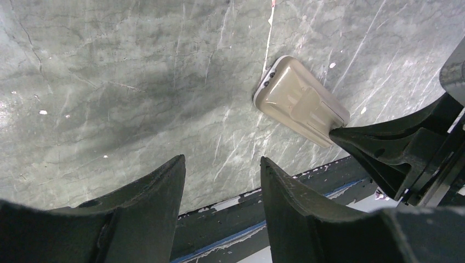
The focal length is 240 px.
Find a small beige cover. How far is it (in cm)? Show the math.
Location: (293, 98)
Edge pixels: (286, 125), (319, 82)
Apparent span = sqrt((319 - 286)**2 + (125 - 82)**2) = 54 px
Real span ~ 4.6 cm
Depth = focal length * real span / apparent span = 240 * 4.6 / 54 = 20.4 cm
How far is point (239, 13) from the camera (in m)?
0.16
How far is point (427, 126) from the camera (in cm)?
15.1
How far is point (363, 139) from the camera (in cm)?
19.5
